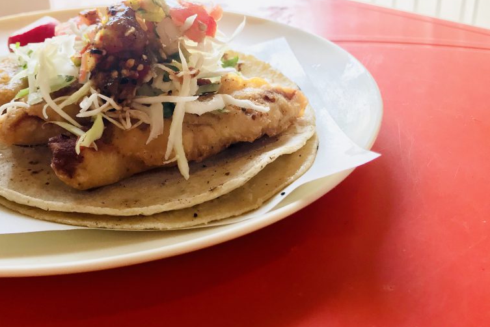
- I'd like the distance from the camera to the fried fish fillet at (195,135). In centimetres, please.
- 34.1 centimetres.
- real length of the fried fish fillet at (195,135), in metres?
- 0.103 metres.
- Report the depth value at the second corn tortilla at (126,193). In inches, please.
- 12.8 inches.
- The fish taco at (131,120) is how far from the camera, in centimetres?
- 34.5 centimetres.
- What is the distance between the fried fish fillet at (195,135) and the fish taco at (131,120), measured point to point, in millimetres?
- 27 millimetres.
